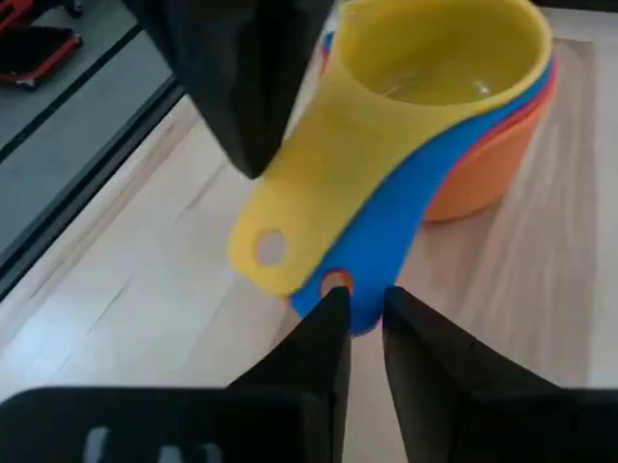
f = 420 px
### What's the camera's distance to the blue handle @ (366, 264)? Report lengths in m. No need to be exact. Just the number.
0.11

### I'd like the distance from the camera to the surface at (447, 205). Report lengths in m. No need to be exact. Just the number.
0.16

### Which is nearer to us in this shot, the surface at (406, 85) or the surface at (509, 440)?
surface at (509, 440)

